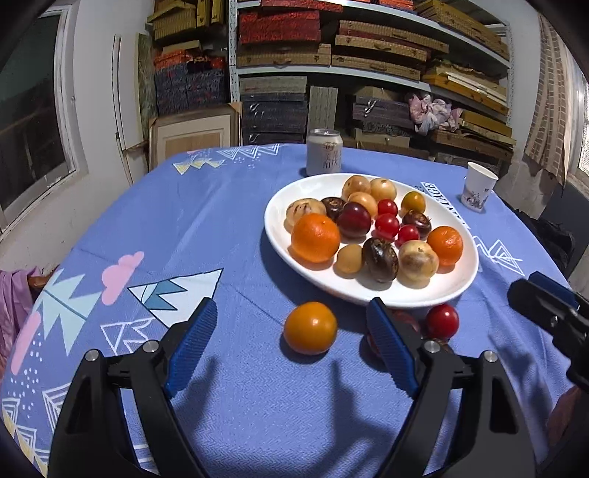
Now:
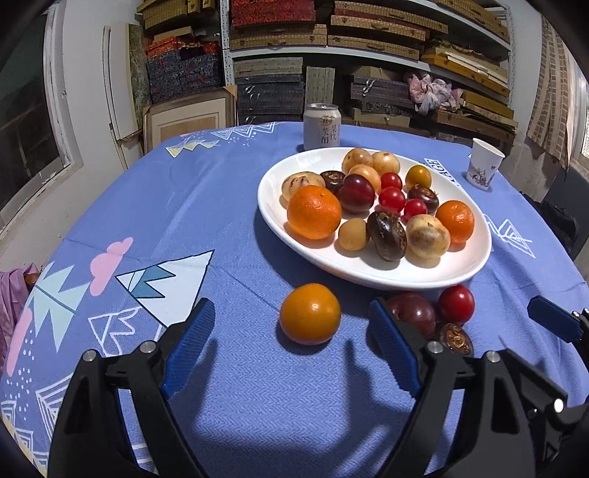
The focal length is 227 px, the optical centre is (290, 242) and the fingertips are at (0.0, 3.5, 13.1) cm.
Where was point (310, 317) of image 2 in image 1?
[310, 330]
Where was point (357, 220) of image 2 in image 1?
[354, 245]
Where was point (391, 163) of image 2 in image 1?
[388, 190]
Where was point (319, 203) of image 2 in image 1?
[320, 230]
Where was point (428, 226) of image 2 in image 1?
[418, 251]
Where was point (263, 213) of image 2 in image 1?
[268, 236]
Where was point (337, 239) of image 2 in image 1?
[335, 262]
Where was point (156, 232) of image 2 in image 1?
[167, 249]
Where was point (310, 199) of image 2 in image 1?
[312, 226]
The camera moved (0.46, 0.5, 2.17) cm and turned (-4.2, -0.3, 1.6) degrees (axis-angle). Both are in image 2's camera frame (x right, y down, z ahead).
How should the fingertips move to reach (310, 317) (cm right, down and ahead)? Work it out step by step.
In image 1: (310, 330)
Lens distortion: small
With the camera's turn undone = (310, 330) rotated by (4.2, 0.3, -1.6) degrees = (313, 311)
Disparity in y = 311 − 317 = -6 px, too small to triangulate
Estimated depth ≈ 12.4 cm
Right of the camera ≈ 1.1 cm
Down from the camera ≈ 4.3 cm
From the fingertips = (right, down, depth) − fingertips = (1.1, 4.3, 12.4) − (0.0, 3.5, 13.1) = (1.1, 0.8, -0.7) cm
If I closed now, would that point be between the fingertips? yes
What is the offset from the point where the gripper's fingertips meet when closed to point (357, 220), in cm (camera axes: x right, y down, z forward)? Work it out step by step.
In image 1: (354, 245)
Lens distortion: small
With the camera's turn undone = (354, 245) rotated by (4.2, 0.3, -1.6) degrees = (355, 227)
Disparity in y = 227 − 220 = 7 px, too small to triangulate
Estimated depth ≈ 18.1 cm
Right of the camera ≈ 5.5 cm
Down from the camera ≈ -1.8 cm
From the fingertips = (right, down, depth) − fingertips = (5.5, -1.8, 18.1) − (0.0, 3.5, 13.1) = (5.5, -5.3, 5.0) cm
If I closed now, would that point be between the fingertips? no
